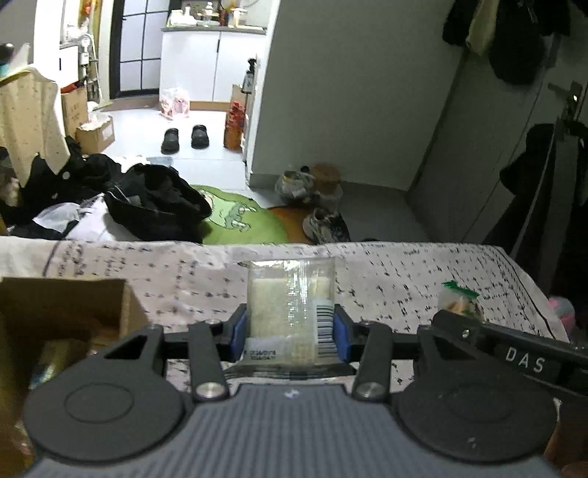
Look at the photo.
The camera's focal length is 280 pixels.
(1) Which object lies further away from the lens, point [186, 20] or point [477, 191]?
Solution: point [186, 20]
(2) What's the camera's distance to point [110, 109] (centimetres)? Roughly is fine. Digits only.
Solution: 196
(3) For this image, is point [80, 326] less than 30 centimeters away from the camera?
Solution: Yes
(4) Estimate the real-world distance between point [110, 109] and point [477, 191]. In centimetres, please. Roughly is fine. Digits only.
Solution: 292
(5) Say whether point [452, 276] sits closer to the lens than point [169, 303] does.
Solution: No
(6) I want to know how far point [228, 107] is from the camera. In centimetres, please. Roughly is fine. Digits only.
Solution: 208
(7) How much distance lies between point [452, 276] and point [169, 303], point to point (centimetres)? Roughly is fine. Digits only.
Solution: 40
